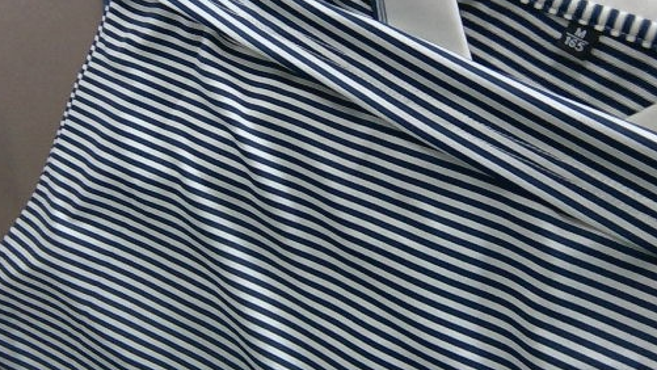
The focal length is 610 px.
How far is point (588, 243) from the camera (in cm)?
26.4
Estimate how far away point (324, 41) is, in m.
0.305
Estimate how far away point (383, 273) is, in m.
0.292
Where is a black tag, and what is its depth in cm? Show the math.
Position in the image: (577, 38)
Opposite edges: (563, 32), (592, 47)
Span in the image = √((592 - 563)² + (47 - 32)²) = 33 px
Actual span ≈ 1.4 cm
Distance = focal length · actual span / span in the image = 610 · 1.4 / 33 = 25.9 cm
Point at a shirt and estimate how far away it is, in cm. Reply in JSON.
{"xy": [370, 231], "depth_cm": 29.5}
